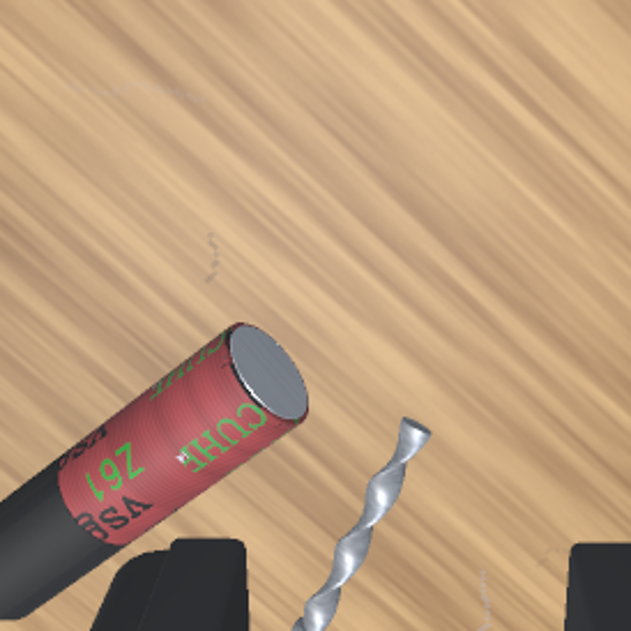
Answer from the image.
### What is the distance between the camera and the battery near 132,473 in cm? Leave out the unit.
12.0

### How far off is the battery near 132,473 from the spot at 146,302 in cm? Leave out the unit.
2.1

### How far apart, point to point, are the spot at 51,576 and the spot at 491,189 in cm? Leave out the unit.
7.2

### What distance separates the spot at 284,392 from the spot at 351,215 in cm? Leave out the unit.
2.2

